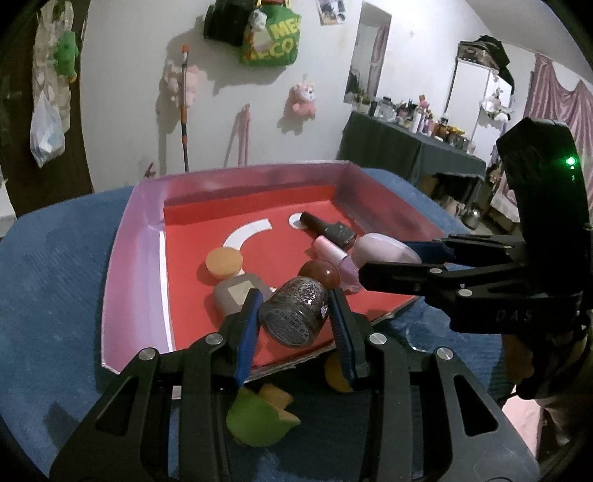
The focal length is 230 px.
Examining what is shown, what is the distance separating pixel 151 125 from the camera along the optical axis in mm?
1035

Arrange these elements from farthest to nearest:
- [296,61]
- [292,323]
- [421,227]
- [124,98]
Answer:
[296,61] → [124,98] → [421,227] → [292,323]

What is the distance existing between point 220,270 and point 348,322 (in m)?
0.153

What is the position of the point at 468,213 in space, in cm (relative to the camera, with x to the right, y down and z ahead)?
(186.4, -25.7, 192.7)

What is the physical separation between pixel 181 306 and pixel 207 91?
4.316 feet

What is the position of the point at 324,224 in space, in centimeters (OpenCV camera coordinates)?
(3.8, -1.6, 29.1)

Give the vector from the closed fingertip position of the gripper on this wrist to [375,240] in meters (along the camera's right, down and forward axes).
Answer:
(0.055, -0.033, 0.018)

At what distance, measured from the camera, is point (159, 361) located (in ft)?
0.206

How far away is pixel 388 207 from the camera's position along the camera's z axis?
11.67 inches

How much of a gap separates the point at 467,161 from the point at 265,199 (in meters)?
1.808

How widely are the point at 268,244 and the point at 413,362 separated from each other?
22.4cm

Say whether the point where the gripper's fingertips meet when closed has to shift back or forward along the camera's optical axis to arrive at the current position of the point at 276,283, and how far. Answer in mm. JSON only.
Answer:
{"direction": "forward", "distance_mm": 99}

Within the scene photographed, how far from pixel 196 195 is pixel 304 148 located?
1.429 meters

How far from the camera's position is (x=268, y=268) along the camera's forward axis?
0.794 ft

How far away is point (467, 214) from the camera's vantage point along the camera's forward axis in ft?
6.358

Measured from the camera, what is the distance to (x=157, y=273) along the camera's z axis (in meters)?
0.211

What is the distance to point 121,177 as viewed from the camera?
3.705 ft

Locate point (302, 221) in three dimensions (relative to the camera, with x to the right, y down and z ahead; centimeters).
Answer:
(1.1, -2.1, 30.6)

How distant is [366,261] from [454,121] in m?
2.561

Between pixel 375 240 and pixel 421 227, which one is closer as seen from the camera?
pixel 375 240

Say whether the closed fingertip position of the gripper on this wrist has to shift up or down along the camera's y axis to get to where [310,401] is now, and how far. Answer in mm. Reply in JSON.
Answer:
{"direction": "down", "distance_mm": 90}

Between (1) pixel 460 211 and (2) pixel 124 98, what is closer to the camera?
(2) pixel 124 98

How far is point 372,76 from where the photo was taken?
1356mm

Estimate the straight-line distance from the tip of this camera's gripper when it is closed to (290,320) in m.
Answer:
0.033

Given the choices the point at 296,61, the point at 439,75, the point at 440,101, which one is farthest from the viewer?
the point at 440,101

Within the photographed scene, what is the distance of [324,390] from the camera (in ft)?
0.486
